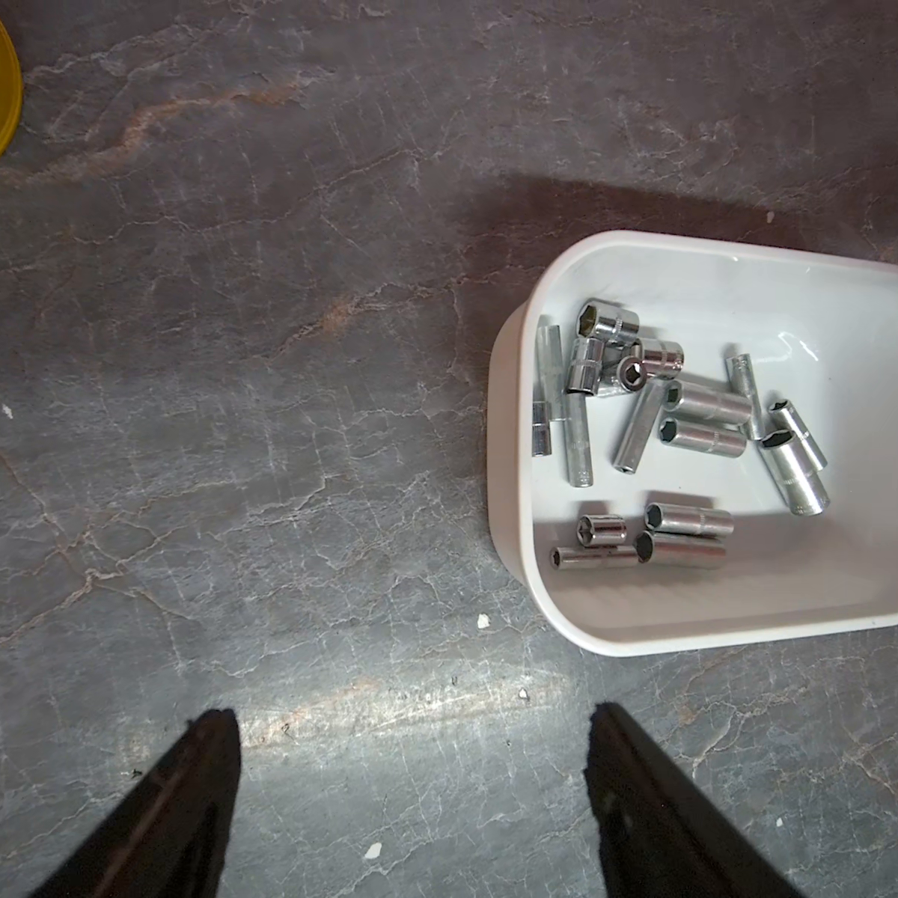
<question>Suppose you stand behind the camera facing the same way. Which shoulder, right or left, is the slim socket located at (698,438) closer to?</question>
<answer>Right.</answer>
<question>Where would you grab the slim socket, its left or right side, to pull it out toward the nearest side edge of the image?</question>
<answer>Right.</answer>
